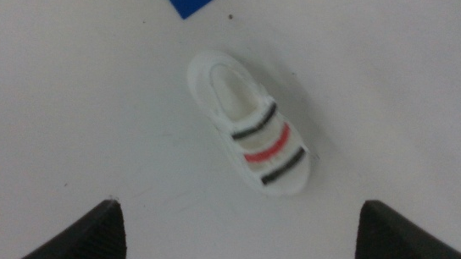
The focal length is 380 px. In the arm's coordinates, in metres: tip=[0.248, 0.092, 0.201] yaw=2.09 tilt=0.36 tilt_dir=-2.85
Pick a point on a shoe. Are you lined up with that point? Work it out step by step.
Shoe: pixel (250, 134)
Where the gripper would land: (208, 165)
Offset right in the image ~ 0.028 m
Offset up in the image ~ 0.027 m
Image right, in the arm's axes = (cos(yaw), sin(yaw)) = (cos(2.09), sin(2.09)) = (-0.496, 0.868)
Image up, in the arm's axes = (-sin(yaw), cos(yaw)) = (-0.868, -0.496)
Move = offset right * image right + offset up * image up = 0.028 * (-0.496, 0.868) + 0.027 * (-0.868, -0.496) = (-0.037, 0.011) m
Target = tip + move = (0.248, 0.092) + (-0.037, 0.011) = (0.211, 0.103) m
Distance to move = sqrt((-0.037)**2 + 0.011**2) = 0.039 m
Lined up (within 0.02 m)? 0.039 >= 0.02, so no
